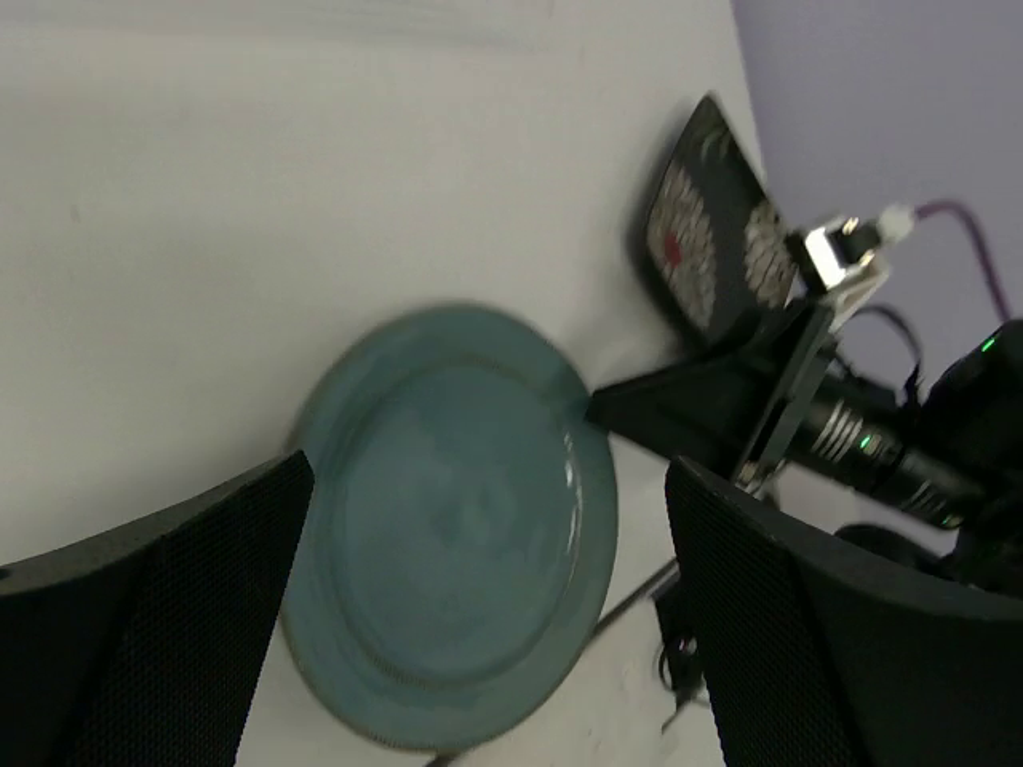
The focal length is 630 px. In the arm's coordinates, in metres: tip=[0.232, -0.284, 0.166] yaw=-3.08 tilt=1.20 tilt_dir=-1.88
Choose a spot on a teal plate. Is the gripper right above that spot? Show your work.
Teal plate: pixel (449, 582)
Where the gripper would land: (249, 474)
Error right in the picture ~ 0.103 m
Error up in the picture ~ -0.050 m
Picture right, in the arm's axes = (cos(yaw), sin(yaw)) = (cos(-3.08), sin(-3.08)) = (-0.998, -0.062)
Picture up, in the arm's axes = (-sin(yaw), cos(yaw)) = (0.062, -0.998)
Move = error right * picture right + error up * picture up = 0.103 * (-0.998, -0.062) + (-0.050) * (0.062, -0.998) = (-0.106, 0.044) m
New position = tip + move = (0.232, -0.284) + (-0.106, 0.044) = (0.126, -0.240) m
Length of the move = sqrt((-0.106)**2 + 0.044**2) = 0.115 m
Lined up (within 0.02 m)? 0.115 >= 0.02, so no
